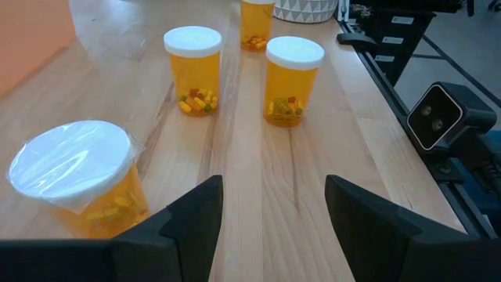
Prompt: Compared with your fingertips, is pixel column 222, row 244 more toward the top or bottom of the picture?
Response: bottom

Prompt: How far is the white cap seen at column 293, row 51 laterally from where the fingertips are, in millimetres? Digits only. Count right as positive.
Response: +20

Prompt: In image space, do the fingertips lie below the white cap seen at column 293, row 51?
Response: yes

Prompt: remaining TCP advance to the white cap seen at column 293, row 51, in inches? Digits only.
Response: 4.2

